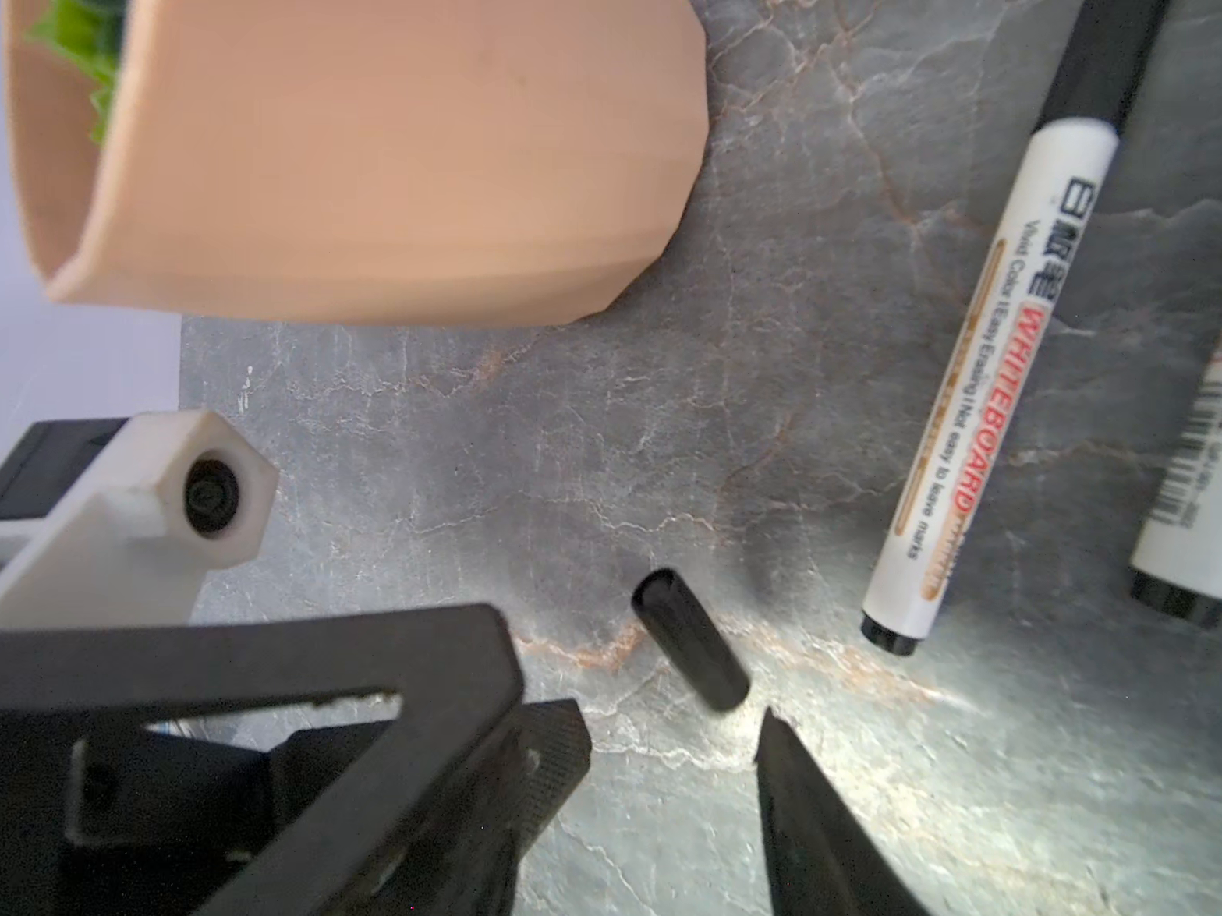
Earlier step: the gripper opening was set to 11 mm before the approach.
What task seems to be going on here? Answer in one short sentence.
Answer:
The gripper seems to be reaching for a small black cap on the table.
How far should the jaws open to grab the loose black pen cap @ (689, 652)? [m]
Answer:
0.017 m
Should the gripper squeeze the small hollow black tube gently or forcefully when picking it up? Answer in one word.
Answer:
Gently
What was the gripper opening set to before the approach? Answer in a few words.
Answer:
11 mm
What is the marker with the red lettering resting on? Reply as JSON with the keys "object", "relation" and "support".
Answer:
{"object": "whiteboard marker", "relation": "on", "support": "grey marbled surface"}
